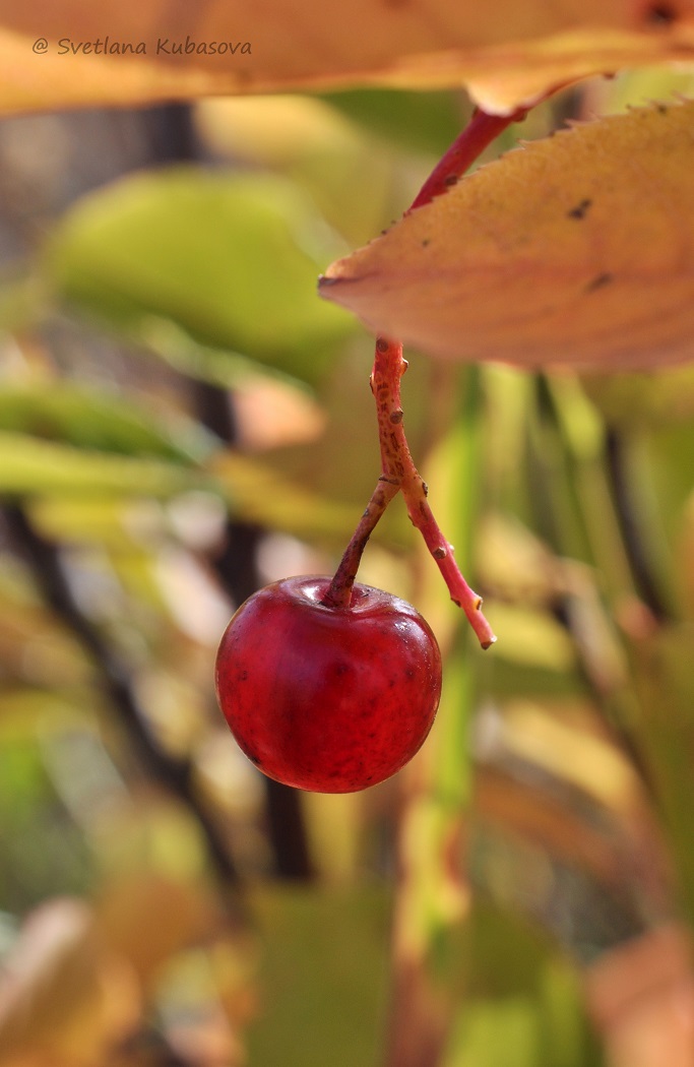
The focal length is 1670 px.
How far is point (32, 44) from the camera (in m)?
0.070
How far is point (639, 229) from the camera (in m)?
0.063
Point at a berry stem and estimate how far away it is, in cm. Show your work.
Location: (395, 428)
Opposite edges: (343, 607), (477, 112)
Size in pixels = sqrt((477 - 343)^2 + (607 - 112)^2) = 513 px
Real size ≈ 1.9 cm
Depth = focal length * real size / size in pixels = 1670 * 1.9 / 513 = 6.2 cm
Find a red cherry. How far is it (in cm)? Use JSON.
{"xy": [328, 685], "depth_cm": 6.6}
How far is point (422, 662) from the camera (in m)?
0.067
